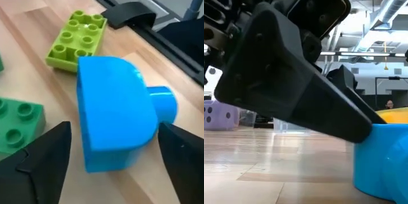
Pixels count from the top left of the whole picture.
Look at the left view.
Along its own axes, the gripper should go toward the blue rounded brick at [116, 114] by 0.0 inches to the left and 0.5 inches up.
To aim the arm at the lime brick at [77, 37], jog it 1.1 inches to the left and 1.7 inches up.
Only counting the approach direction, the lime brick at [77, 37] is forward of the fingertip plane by 2.8 inches.
